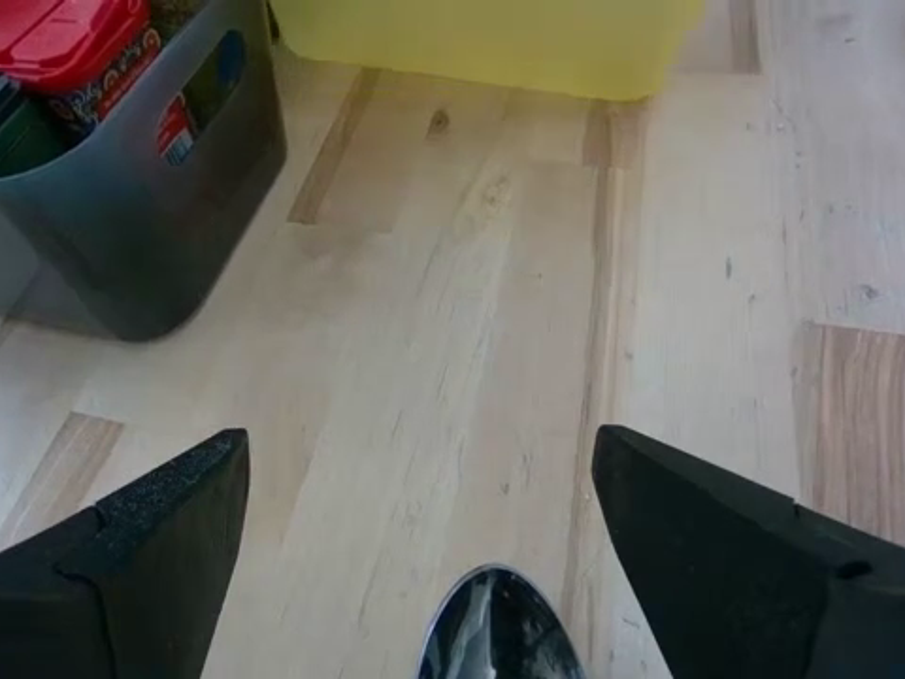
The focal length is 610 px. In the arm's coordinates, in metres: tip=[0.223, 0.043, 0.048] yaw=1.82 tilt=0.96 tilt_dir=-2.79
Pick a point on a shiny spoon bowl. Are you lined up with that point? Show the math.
Shiny spoon bowl: at (500, 625)
Going straight down, the gripper lands at: (442, 554)
Offset right in the picture ≈ 0.012 m
Offset up in the picture ≈ -0.022 m
Picture right, in the arm's axes = (cos(yaw), sin(yaw)) = (cos(1.82), sin(1.82)) = (-0.247, 0.969)
Picture up, in the arm's axes = (-sin(yaw), cos(yaw)) = (-0.969, -0.247)
Move = offset right * picture right + offset up * picture up = 0.012 * (-0.247, 0.969) + (-0.022) * (-0.969, -0.247) = (0.018, 0.017) m
Goal = tip + move = (0.223, 0.043) + (0.018, 0.017) = (0.241, 0.060) m
Length of the move = sqrt(0.018^2 + 0.017^2) = 0.025 m
Lined up (within 0.02 m)? 0.025 >= 0.02, so no
